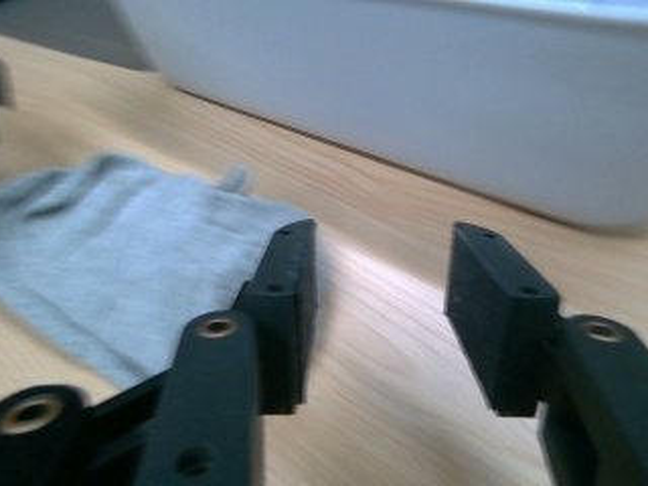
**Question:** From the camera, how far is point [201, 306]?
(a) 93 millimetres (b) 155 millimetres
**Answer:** b

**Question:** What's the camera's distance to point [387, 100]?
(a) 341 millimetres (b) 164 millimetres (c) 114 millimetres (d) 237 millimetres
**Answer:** b

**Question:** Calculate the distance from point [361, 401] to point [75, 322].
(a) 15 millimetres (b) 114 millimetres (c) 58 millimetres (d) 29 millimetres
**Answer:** b

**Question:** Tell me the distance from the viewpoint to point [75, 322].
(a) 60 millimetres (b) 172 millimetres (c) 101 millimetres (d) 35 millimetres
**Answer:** b

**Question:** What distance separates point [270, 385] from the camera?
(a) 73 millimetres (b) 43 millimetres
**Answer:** a

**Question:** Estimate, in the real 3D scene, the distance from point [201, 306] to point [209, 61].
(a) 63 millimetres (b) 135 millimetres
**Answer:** b

